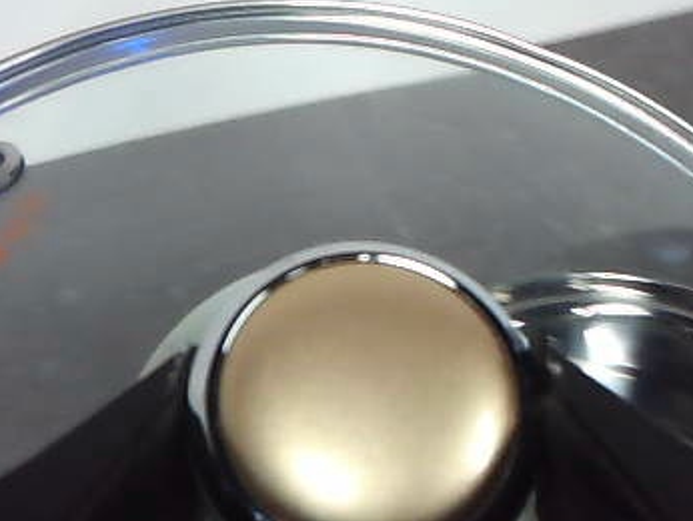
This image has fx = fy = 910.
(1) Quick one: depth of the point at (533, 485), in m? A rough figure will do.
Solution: 0.11 meters
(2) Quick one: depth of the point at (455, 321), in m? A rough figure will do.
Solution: 0.11 meters
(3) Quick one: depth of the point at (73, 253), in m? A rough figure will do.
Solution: 0.58 meters
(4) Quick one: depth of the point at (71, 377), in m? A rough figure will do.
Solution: 0.54 meters
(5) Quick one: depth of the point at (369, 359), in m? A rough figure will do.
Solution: 0.11 meters
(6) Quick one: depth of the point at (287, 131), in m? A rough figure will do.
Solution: 0.76 meters
